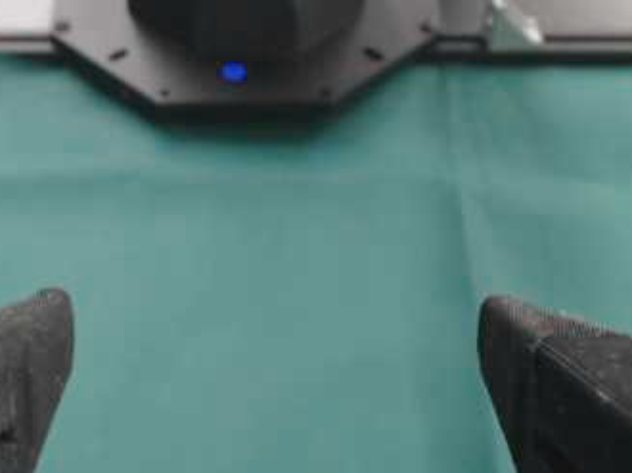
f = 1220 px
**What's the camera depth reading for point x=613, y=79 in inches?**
24.7

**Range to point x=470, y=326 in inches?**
20.1

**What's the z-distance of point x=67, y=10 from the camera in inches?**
24.6

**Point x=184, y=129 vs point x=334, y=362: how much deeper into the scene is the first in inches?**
3.8

